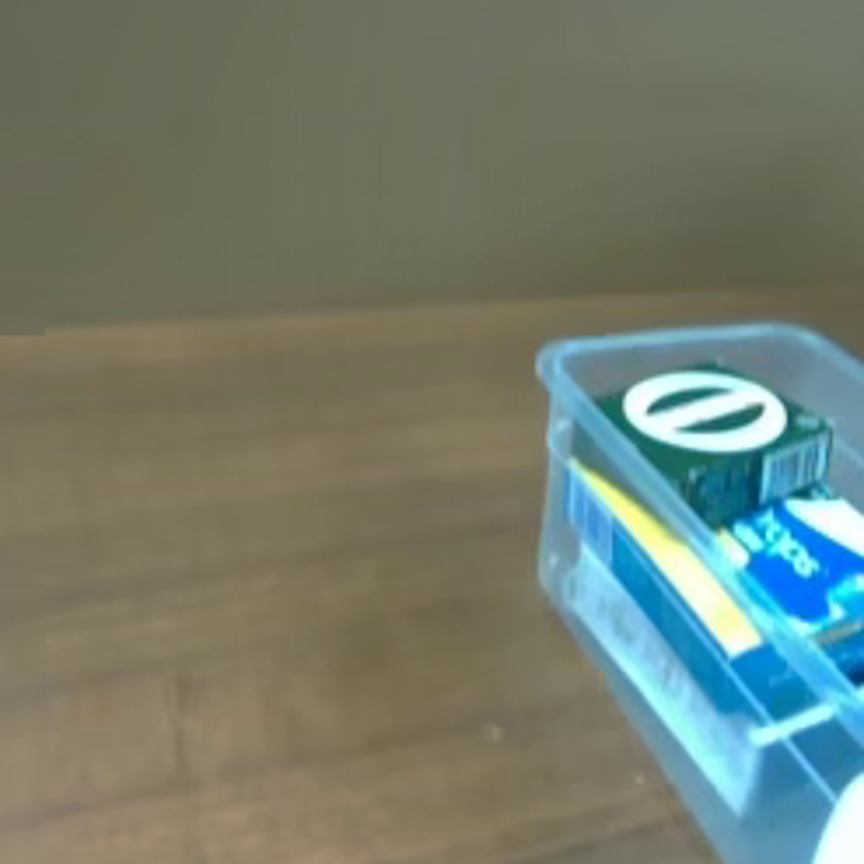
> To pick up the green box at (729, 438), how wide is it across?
Around 6.2 cm across.
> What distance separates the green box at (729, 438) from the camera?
Estimated at 38.0 cm.
